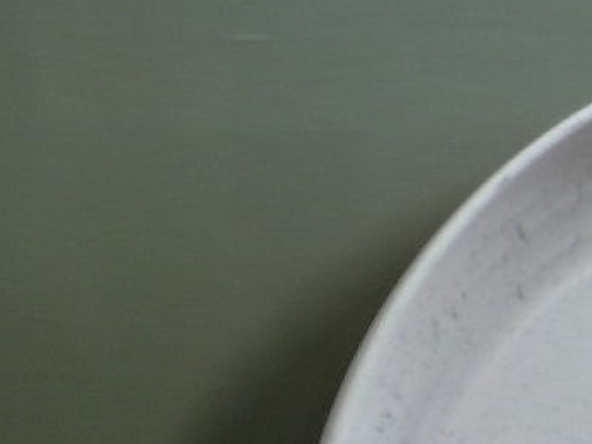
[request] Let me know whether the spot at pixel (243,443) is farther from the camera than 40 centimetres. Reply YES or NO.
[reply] NO
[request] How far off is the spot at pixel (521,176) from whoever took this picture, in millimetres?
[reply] It's 178 millimetres away.
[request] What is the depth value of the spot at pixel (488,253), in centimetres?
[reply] It's 18.1 centimetres away.
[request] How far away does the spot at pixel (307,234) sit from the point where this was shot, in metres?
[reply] Estimated at 0.207 metres.
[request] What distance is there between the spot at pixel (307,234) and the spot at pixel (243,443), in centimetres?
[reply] About 5.6 centimetres.
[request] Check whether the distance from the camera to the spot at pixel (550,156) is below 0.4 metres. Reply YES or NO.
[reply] YES
